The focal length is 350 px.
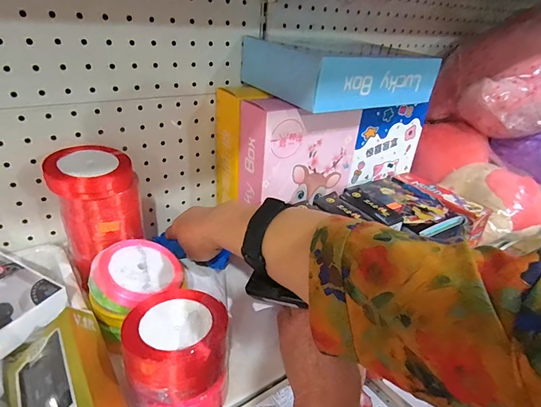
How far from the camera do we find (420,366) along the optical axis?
0.21 metres

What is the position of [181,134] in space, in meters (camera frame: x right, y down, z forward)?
(-0.123, -0.095, 0.487)

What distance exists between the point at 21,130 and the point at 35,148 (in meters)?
0.02

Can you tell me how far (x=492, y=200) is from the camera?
565 millimetres

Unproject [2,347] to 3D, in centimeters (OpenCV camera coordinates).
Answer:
(-23.3, 12.5, 30.7)

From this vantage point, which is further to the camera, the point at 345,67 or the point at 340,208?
the point at 340,208

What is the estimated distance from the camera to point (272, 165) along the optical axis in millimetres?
435

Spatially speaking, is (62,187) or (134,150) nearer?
(62,187)

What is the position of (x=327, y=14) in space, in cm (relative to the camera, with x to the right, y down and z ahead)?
(8.7, -28.9, 54.0)

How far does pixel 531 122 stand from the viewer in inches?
22.70

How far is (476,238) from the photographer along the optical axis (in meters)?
0.50

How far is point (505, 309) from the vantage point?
17.8 centimetres

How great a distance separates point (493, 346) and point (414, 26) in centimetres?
64.2

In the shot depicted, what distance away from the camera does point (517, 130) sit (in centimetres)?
59.1

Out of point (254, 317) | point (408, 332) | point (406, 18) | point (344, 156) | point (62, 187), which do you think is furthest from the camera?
point (406, 18)

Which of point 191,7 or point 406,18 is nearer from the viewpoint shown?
point 191,7

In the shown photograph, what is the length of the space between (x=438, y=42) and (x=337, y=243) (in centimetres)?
65.1

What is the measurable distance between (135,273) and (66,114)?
19.9cm

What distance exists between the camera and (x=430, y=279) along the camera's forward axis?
0.20 metres

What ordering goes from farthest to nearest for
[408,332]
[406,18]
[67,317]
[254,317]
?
[406,18], [254,317], [67,317], [408,332]

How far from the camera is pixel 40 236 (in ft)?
1.45

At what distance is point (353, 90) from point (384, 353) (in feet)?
0.97

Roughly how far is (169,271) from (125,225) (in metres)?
0.10
